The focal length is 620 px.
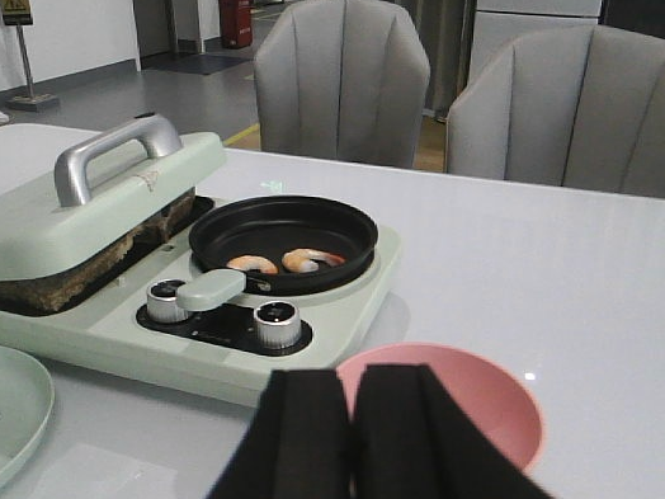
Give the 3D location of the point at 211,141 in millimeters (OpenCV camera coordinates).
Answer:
(-114, -102, 590)

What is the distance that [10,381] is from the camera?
46.8 centimetres

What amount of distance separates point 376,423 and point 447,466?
0.055 feet

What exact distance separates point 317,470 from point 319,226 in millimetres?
520

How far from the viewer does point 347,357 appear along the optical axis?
43.6 cm

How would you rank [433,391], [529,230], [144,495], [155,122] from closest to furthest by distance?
[433,391] → [144,495] → [155,122] → [529,230]

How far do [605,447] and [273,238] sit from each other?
1.054 feet

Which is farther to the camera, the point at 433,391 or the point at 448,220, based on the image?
the point at 448,220

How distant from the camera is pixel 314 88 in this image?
1777 mm

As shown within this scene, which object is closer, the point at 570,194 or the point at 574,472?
the point at 574,472

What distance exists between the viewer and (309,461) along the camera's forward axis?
0.278 feet

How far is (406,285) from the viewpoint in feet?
2.038

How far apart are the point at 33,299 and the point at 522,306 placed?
1.368 ft

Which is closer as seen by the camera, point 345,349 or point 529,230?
point 345,349

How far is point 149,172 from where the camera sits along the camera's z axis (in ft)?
1.680

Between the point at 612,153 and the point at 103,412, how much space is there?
108.5 cm

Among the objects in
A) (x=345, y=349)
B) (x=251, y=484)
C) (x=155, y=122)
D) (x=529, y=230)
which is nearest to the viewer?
(x=251, y=484)

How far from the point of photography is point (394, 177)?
0.897m

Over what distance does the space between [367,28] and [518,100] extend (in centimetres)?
62.5

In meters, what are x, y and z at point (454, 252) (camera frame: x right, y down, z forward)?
(0.135, 0.003, 0.686)

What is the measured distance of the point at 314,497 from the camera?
7.8 centimetres

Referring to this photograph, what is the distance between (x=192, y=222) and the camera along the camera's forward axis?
1.993 ft

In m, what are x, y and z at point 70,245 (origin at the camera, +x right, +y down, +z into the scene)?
(-0.180, -0.003, 0.433)
